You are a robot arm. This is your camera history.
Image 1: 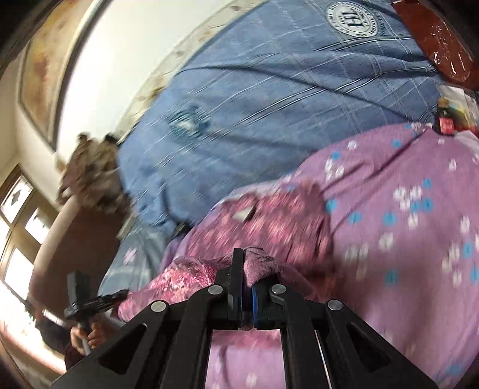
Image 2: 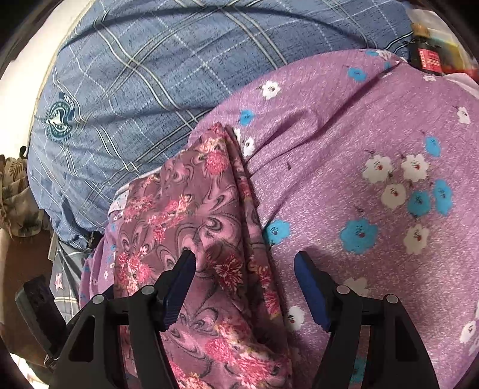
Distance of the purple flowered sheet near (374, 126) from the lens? Looks like 4.8 inches.
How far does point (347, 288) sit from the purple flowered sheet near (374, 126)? They're about 5.4 inches apart.
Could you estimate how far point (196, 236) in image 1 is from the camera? The camera is 23.4 inches from point (196, 236) in image 1.
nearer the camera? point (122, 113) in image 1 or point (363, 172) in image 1 It's point (363, 172) in image 1.
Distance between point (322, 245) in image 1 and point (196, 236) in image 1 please Just about 17.0 inches.
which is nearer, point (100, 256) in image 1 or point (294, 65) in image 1 Point (294, 65) in image 1 is in front.
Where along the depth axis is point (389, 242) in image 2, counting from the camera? Maybe 3.5 inches.
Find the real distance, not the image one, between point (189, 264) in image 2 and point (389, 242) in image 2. Best guess: 5.1 inches.
